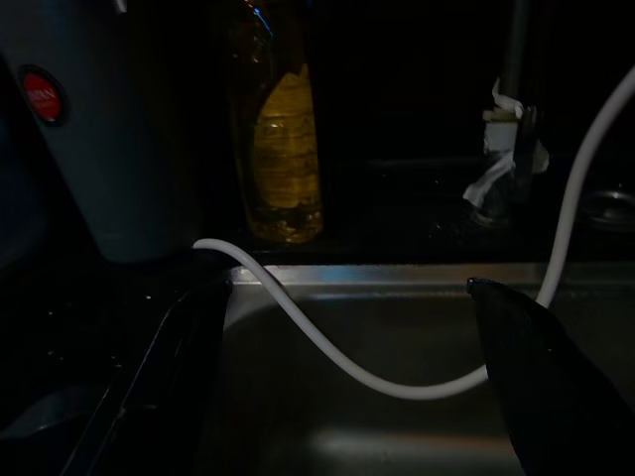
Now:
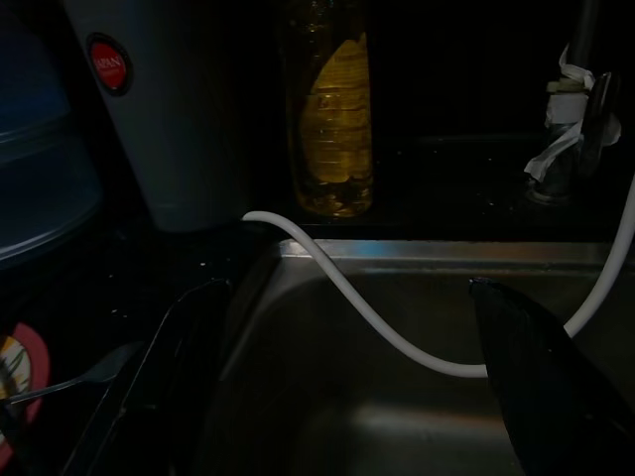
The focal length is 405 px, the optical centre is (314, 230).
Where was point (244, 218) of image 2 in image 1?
[194, 246]
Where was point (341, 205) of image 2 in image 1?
[293, 231]
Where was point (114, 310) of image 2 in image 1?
[50, 352]
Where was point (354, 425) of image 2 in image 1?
[313, 450]
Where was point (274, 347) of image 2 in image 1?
[224, 380]
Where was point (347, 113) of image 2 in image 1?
[294, 140]
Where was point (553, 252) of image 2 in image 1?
[495, 273]
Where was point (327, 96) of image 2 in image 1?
[274, 125]
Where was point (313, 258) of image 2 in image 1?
[263, 285]
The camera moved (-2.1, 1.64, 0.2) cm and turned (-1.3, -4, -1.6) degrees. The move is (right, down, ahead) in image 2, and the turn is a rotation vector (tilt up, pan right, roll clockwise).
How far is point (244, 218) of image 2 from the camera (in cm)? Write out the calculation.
Match in image 1: (194, 246)
Lens distortion: small
Corrected for the turn = (194, 246) rotated by (1.3, 4, 1.6) degrees = (224, 234)
Shift in x = 224 - 244 = -20 px
Pixels from centre = 224 - 314 = -90 px
Depth = (focal length * move right - pixels from centre * move ahead) / shift = (405 * (-2.1) - (-90) * 0.2) / (-20) = (-850.5 - (-18)) / (-20) = -832.5 / (-20) = 41.6 cm
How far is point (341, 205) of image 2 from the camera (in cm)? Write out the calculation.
Match in image 1: (293, 231)
Lens distortion: small
Corrected for the turn = (293, 231) rotated by (1.3, 4, 1.6) degrees = (321, 222)
Shift in x = 321 - 341 = -20 px
Pixels from centre = 321 - 314 = 7 px
Depth = (focal length * move right - pixels from centre * move ahead) / shift = (405 * (-2.1) - 7 * 0.2) / (-20) = (-850.5 - 1.4) / (-20) = -851.9 / (-20) = 42.6 cm
